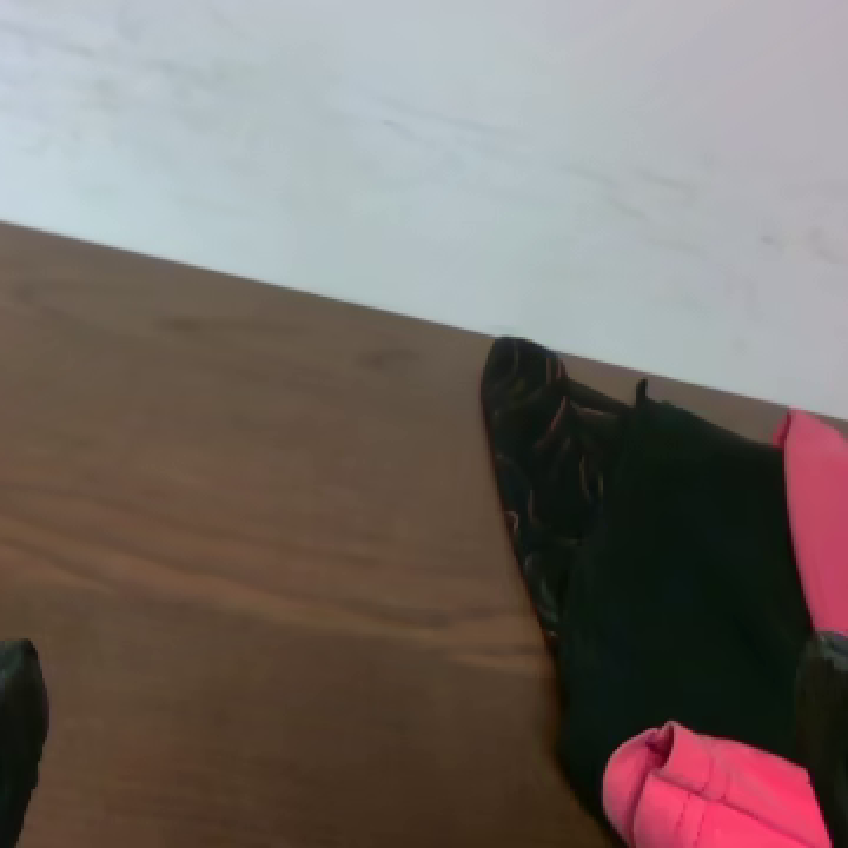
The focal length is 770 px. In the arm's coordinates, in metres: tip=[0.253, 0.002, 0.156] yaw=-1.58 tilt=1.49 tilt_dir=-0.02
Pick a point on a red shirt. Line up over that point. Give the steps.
Red shirt: pixel (721, 795)
Spot straight below the gripper: below the image
Offset right in the image ≈ 0.118 m
Offset up in the image ≈ 0.080 m
Image right, in the arm's axes = (cos(yaw), sin(yaw)) = (cos(-1.58), sin(-1.58)) = (-0.009, -1.000)
Image up, in the arm's axes = (-sin(yaw), cos(yaw)) = (1.000, -0.009)
Move = offset right · image right + offset up · image up = 0.118 · (-0.009, -1.000) + 0.080 · (1.000, -0.009) = (0.079, -0.119) m
Target = tip + move = (0.253, 0.002) + (0.079, -0.119) = (0.332, -0.117) m
Length of the move = √(0.079² + (-0.119)²) = 0.143 m
Already lined up (within 0.02 m)? 0.143 ≥ 0.02, so no
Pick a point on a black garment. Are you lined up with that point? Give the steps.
Black garment: pixel (667, 592)
Spot straight below the gripper: below the image
Offset right in the image ≈ 0.156 m
Offset up in the image ≈ 0.218 m
Image right, in the arm's axes = (cos(yaw), sin(yaw)) = (cos(-1.58), sin(-1.58)) = (-0.009, -1.000)
Image up, in the arm's axes = (-sin(yaw), cos(yaw)) = (1.000, -0.009)
Move = offset right · image right + offset up · image up = 0.156 · (-0.009, -1.000) + 0.218 · (1.000, -0.009) = (0.217, -0.158) m
Target = tip + move = (0.253, 0.002) + (0.217, -0.158) = (0.470, -0.156) m
Length of the move = √(0.217² + (-0.158)²) = 0.268 m
Lined up (within 0.02 m)? 0.268 ≥ 0.02, so no
